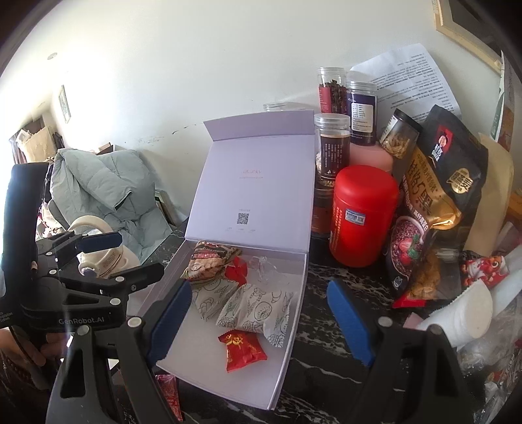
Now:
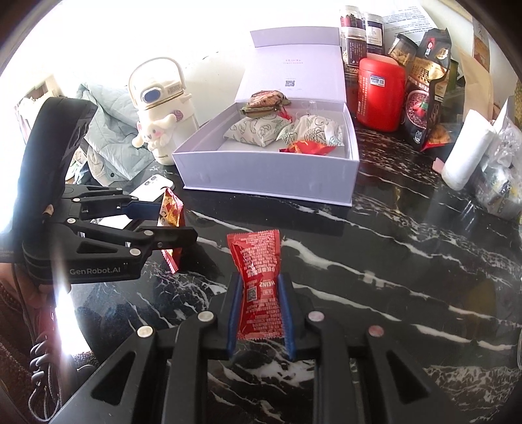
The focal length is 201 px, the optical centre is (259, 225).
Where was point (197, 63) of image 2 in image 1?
[167, 137]
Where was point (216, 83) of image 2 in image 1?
[187, 163]
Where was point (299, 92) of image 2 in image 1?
[252, 236]
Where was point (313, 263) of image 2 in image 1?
out of view
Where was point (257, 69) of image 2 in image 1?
[209, 187]
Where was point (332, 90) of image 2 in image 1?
[293, 232]
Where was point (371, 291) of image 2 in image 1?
out of view
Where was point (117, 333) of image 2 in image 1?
out of view
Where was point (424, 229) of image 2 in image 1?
out of view
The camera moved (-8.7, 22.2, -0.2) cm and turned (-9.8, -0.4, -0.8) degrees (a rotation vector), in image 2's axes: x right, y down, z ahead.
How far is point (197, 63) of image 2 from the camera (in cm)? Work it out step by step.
Match in image 1: (167, 137)
Lens distortion: too large to triangulate
Depth ≈ 59.7 cm
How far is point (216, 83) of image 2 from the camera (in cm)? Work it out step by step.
Match in image 1: (187, 163)
Lens distortion: too large to triangulate
Depth ≈ 65.5 cm
